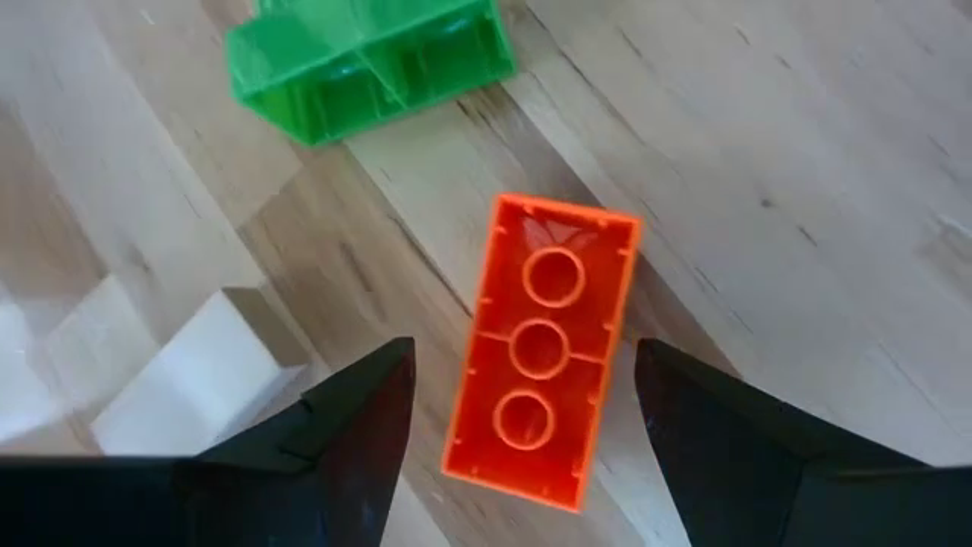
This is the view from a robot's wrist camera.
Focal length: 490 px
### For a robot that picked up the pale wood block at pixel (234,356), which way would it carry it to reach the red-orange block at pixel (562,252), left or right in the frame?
Right.

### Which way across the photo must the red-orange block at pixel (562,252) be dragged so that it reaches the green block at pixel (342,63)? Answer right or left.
Left.

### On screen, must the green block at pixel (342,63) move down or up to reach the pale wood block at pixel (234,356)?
Down.

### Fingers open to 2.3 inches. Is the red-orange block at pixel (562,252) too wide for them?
No.

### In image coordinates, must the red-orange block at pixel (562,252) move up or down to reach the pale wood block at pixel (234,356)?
Down.

